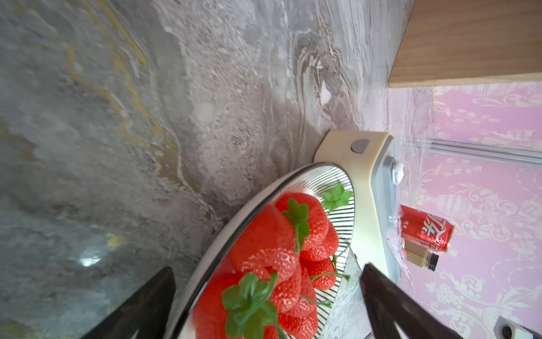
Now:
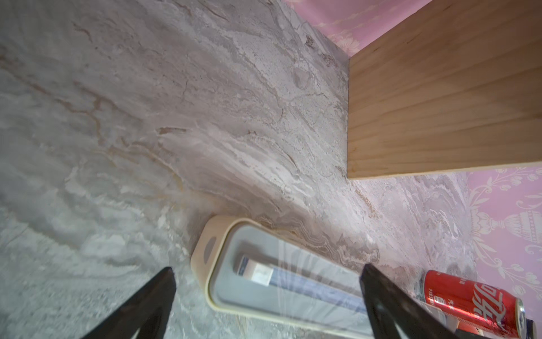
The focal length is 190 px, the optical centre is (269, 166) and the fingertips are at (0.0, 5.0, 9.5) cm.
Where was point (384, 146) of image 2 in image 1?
[442, 54]
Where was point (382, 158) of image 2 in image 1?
[435, 65]
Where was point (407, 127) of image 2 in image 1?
[474, 38]
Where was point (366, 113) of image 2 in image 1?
[430, 23]
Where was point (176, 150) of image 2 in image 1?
out of view
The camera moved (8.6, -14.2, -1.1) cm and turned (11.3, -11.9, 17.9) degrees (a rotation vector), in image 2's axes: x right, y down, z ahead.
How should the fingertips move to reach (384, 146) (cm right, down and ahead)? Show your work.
Match in image 1: (442, 54)
Lens distortion: small
Without the rotation = (442, 54) rotated by (-11.3, 11.9, -17.9) degrees = (454, 27)
Shift in y = 27 - 146 = -119 px
Pixels from centre = 27 - 166 = -139 px
Depth = (focal length * move down - pixels from centre * move ahead) / shift = (190 * (-14.2) - (-139) * (-1.1)) / (-119) = (-2698 - 152.9) / (-119) = -2850.9 / (-119) = 24.0 cm
Right of the camera ~ 14.6 cm
Down from the camera ~ -2.3 cm
From the fingertips = (right, down, depth) - fingertips = (14.6, -2.3, 24.0) - (0.0, 5.0, 9.5) = (14.6, -7.3, 14.5) cm
If I closed now, would that point be between the fingertips? no
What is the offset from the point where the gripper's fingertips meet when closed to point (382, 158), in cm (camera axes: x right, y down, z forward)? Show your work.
Match in image 1: (435, 65)
Lens distortion: small
Without the rotation = (435, 65) rotated by (-11.3, 11.9, -17.9) degrees = (452, 39)
Shift in y = 39 - 158 = -119 px
Pixels from centre = 39 - 166 = -127 px
Depth = (focal length * move down - pixels from centre * move ahead) / shift = (190 * (-14.2) - (-127) * (-1.1)) / (-119) = (-2698 - 139.7) / (-119) = -2837.7 / (-119) = 23.8 cm
Right of the camera = (x - centre x) * depth / focal length = (382 - 269) * 23.8 / 190 = 14.2 cm
Down from the camera = (y - centre y) * depth / focal length = (158 - 166) * 23.8 / 190 = -1.0 cm
From the fingertips = (right, down, depth) - fingertips = (14.2, -1.0, 23.8) - (0.0, 5.0, 9.5) = (14.2, -6.0, 14.3) cm
If I closed now, would that point be between the fingertips? no
